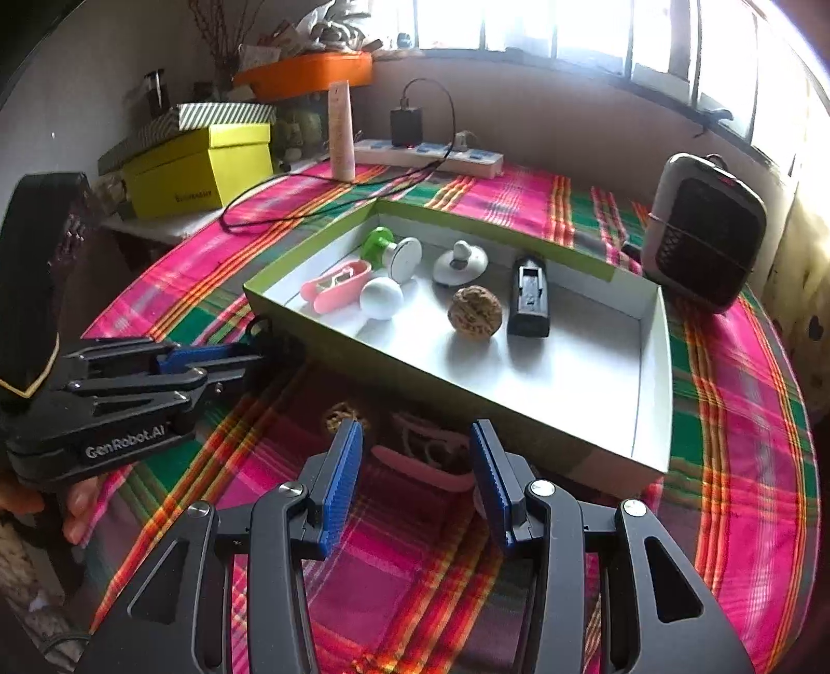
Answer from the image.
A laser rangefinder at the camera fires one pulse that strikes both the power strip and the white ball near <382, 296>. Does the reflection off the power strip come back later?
yes
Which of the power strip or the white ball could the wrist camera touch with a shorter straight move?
the white ball
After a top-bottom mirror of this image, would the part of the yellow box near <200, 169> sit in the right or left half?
left
